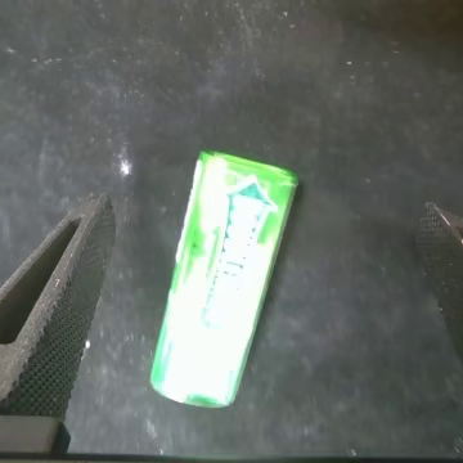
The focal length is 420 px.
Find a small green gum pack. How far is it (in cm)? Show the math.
Location: (225, 283)
Edges: (173, 271), (267, 292)
Span in pixels = sqrt((267 - 173)^2 + (292 - 271)^2) = 96 px
Physical span ≈ 3.1 cm
Depth = focal length * physical span / span in pixels = 420 * 3.1 / 96 = 13.6 cm
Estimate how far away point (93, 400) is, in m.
0.163
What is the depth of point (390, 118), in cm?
13.4
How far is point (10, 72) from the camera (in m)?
0.130
